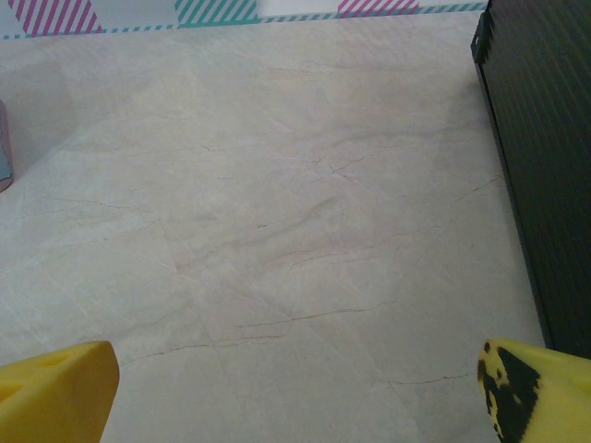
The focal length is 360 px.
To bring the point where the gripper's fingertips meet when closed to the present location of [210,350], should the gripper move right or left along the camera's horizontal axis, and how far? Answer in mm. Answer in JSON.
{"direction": "left", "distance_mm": 37}

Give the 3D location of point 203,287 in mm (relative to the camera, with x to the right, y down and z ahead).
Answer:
(-43, 32, 179)

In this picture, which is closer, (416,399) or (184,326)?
(416,399)

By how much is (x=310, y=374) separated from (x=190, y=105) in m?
0.217

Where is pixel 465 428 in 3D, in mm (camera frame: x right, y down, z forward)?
(65, 77, 134)

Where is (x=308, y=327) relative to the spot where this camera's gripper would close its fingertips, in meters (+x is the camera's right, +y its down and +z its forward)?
(0.006, 0.012, 0.070)

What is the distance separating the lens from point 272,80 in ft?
0.966

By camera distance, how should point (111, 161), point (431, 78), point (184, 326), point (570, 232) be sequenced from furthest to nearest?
point (431, 78) > point (111, 161) > point (184, 326) > point (570, 232)

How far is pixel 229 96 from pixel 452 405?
0.818 ft

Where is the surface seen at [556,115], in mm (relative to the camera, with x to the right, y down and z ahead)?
(109, -44, 147)

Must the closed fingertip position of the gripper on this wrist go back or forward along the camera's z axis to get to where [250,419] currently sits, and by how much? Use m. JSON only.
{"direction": "forward", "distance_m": 0.048}

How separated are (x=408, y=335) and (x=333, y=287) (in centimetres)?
3.9

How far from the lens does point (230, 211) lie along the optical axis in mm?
209

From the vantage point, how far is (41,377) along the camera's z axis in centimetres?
7.2

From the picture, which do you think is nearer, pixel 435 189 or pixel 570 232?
pixel 570 232

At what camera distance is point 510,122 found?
195 mm

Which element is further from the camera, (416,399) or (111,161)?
(111,161)

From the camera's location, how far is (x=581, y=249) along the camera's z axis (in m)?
0.123

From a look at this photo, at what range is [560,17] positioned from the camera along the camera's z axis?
0.152 m

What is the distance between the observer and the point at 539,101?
0.534 ft

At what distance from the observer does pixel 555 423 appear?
0.222 ft

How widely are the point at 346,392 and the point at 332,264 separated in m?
0.061

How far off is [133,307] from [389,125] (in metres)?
0.195

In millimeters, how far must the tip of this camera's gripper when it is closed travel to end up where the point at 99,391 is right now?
48

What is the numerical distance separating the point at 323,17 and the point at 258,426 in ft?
1.315

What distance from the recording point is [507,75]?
0.667ft

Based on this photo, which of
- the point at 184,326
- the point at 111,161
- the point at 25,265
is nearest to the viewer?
the point at 184,326
